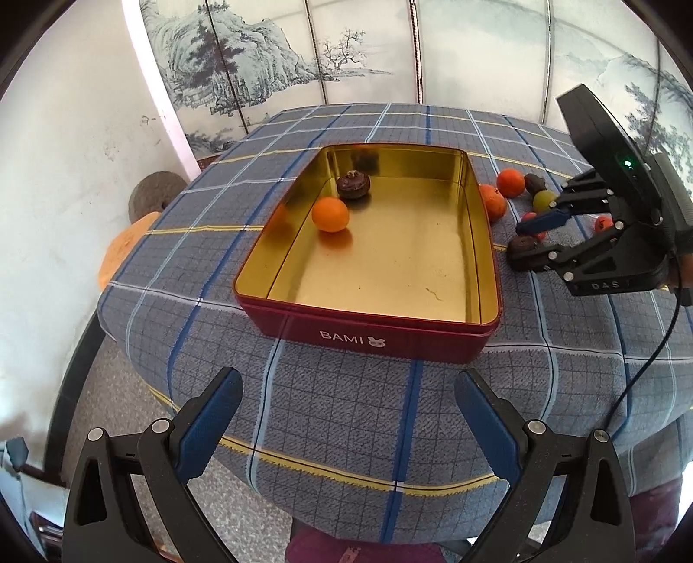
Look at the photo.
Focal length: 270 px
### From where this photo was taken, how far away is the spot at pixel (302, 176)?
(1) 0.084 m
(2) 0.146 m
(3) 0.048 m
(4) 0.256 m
(4) 0.256 m

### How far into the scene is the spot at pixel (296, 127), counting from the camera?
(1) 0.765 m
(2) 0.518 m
(2) 0.518 m

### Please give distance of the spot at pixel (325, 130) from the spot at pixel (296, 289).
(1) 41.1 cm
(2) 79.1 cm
(1) 41.1 cm

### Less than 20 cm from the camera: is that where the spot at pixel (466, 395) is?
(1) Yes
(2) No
(1) Yes

